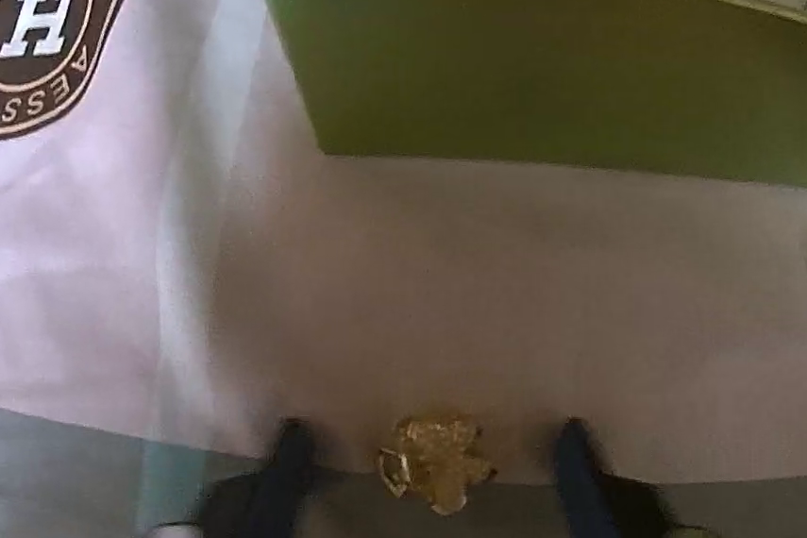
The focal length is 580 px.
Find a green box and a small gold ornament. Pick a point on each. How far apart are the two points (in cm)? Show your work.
Green box: pixel (525, 59), depth ≈ 9.0 cm
Small gold ornament: pixel (432, 461), depth ≈ 11.5 cm
Offset in the image plane ≈ 7.4 cm
Depth offset = 11.5 - 9.0 = 2.5 cm
Straight-line distance = √(offset in the image plane² + depth offset²) = √(7.4² + 2.5²) = 7.8 cm
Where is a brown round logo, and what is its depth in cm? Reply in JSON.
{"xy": [39, 31], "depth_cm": 13.6}
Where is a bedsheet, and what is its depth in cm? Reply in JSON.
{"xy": [6, 248], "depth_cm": 12.5}
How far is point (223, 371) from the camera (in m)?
0.124
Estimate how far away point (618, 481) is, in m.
0.094
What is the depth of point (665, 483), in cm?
12.5
